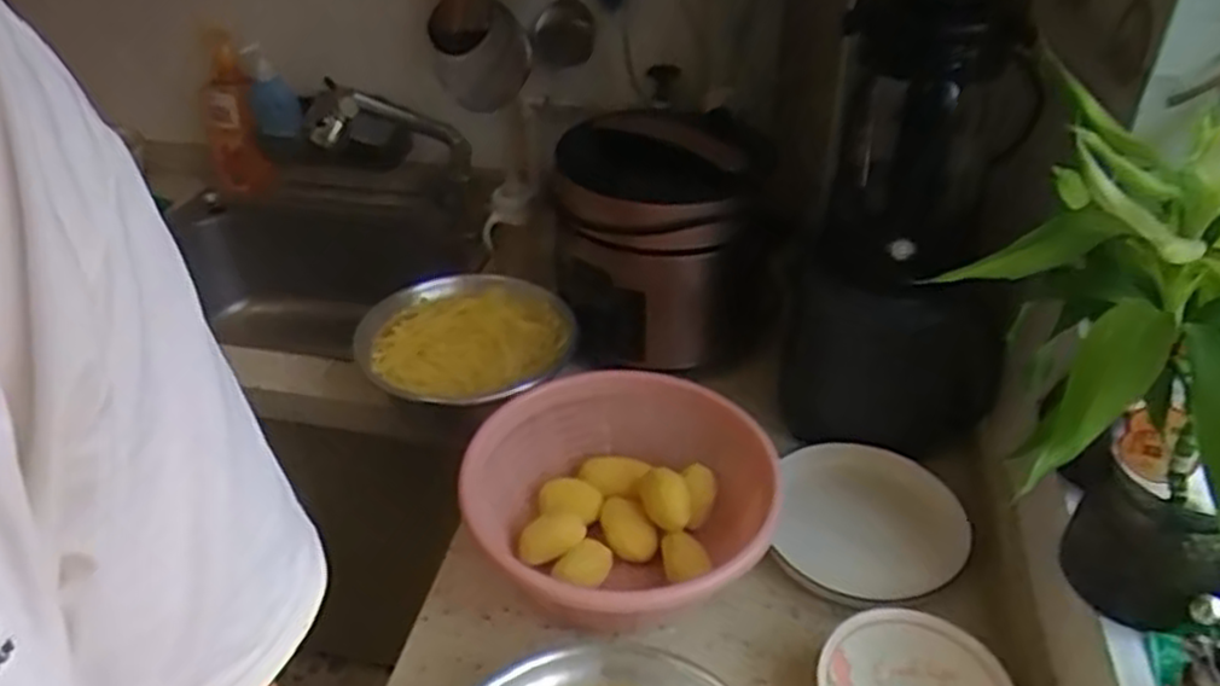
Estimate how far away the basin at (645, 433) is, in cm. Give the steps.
Endpoints: (457, 494), (779, 494)
True size ~ 30.5 cm
Apparent size = 779 - 457 = 322 px
Focal length ~ 860 px
Depth = focal length * true size / apparent size = 860 * 30.5 / 322 = 81.5 cm
